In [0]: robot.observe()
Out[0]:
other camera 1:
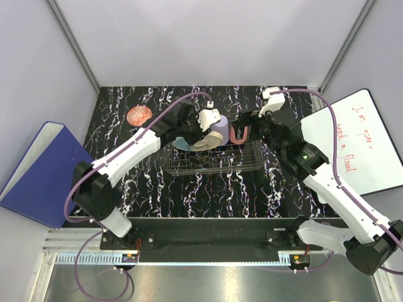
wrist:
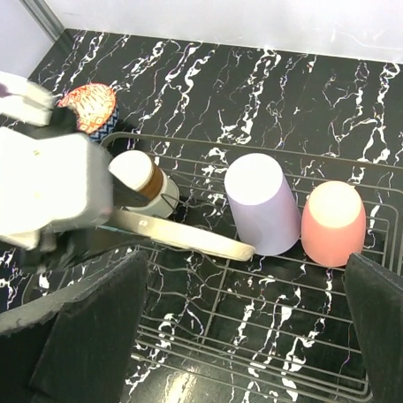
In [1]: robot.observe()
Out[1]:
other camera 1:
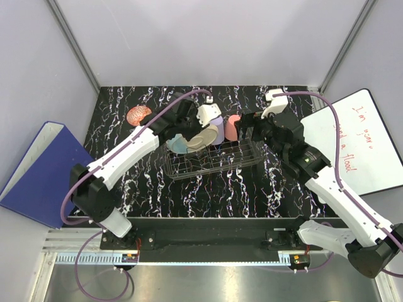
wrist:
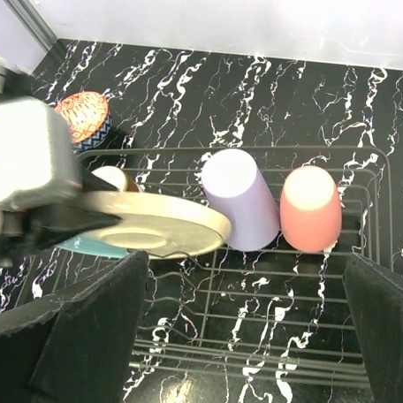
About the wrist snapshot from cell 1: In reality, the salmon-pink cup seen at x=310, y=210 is 7.0 cm wide.
